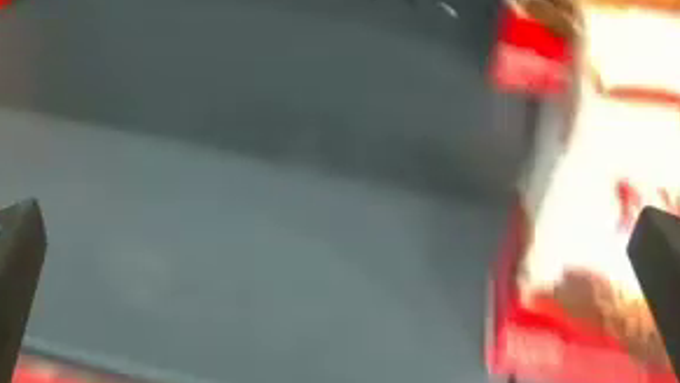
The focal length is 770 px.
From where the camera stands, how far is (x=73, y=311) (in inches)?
12.38

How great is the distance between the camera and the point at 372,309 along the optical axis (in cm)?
32.9

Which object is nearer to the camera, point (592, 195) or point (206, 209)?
point (592, 195)

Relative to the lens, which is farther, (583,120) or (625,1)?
(625,1)

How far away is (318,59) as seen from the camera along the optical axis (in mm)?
461

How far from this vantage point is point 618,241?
24.9 cm

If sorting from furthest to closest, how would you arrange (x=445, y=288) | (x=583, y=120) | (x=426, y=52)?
(x=426, y=52), (x=445, y=288), (x=583, y=120)

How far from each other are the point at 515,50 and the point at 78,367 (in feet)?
0.96

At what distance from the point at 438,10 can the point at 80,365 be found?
323mm

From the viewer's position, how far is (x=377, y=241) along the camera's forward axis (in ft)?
1.17

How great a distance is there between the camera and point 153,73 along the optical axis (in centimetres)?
43.7

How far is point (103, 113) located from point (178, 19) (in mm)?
98

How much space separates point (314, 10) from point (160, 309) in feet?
0.82

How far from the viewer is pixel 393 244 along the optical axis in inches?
14.09

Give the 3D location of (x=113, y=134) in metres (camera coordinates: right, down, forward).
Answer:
(-0.119, -0.030, 0.397)

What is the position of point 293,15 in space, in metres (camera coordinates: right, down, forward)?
(-0.030, -0.110, 0.493)

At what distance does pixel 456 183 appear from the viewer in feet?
1.28

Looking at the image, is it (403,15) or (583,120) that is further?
(403,15)

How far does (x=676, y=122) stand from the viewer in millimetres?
232

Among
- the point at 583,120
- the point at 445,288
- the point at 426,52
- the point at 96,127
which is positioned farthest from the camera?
the point at 426,52

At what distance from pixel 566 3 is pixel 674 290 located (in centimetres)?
34.5

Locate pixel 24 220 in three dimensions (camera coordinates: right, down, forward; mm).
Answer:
(-47, 4, 111)

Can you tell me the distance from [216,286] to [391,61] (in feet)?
0.65
